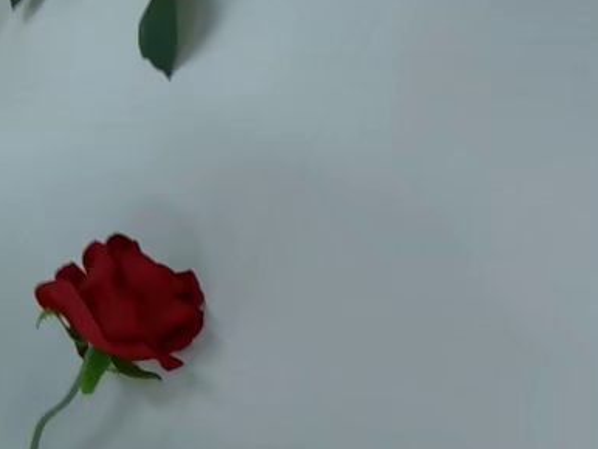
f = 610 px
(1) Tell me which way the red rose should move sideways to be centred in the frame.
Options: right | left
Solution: right
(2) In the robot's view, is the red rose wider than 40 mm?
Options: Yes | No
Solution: Yes
